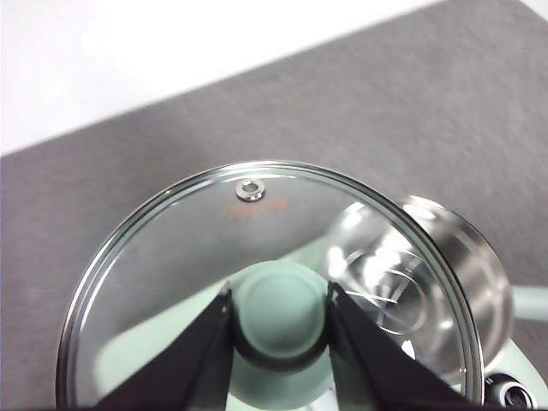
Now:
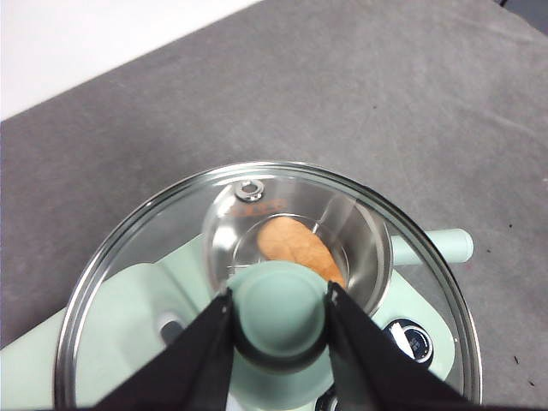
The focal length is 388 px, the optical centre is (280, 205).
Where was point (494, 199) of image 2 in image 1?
out of view
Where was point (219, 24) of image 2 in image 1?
[318, 48]
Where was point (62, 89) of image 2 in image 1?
[168, 93]
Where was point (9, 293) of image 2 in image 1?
hidden
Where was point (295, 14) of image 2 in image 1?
[393, 47]
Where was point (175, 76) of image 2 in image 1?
[273, 94]
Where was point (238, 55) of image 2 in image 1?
[335, 80]
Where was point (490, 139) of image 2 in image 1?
out of view
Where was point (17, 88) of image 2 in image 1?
[130, 87]
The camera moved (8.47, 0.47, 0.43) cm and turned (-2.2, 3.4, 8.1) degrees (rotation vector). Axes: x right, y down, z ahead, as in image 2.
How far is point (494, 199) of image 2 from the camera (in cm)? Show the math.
In image 1: out of view, so can't triangulate
Estimated depth: about 51.6 cm
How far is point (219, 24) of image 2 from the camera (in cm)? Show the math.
In image 1: (318, 48)
Lens distortion: small
With the camera's turn undone = (318, 48) rotated by (2.2, -3.4, -8.1) degrees = (272, 29)
Disparity in x = 272 - 219 = 53 px
Pixels from centre = 272 - 280 = -8 px
Depth = (focal length * move right - pixels from centre * move ahead) / disparity = (388 * 8.47 - (-8) * 0.43) / 53 = (3286.36 - (-3.44)) / 53 = 3289.8 / 53 = 62.1 cm
